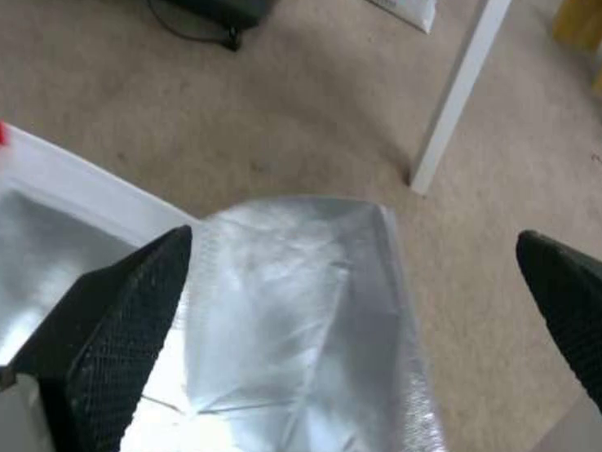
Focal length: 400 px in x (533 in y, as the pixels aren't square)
What's the camera's distance to the spot at pixel [551, 4]? Reply in plain English.
Somewhere near 184.8 centimetres.
Taking 23 centimetres as the threshold, is the spot at pixel [507, 409] beyond it from the camera? (yes/no)
yes
Which of the two, the spot at pixel [522, 401] or the spot at pixel [409, 61], is further from the camera? Reply in plain English.
It would be the spot at pixel [409, 61].
Find the depth of the spot at pixel [517, 23]. Reply in plain English.
148.8 centimetres from the camera.
Is the spot at pixel [480, 332] further back in the scene than the spot at pixel [414, 86]? (yes/no)
no
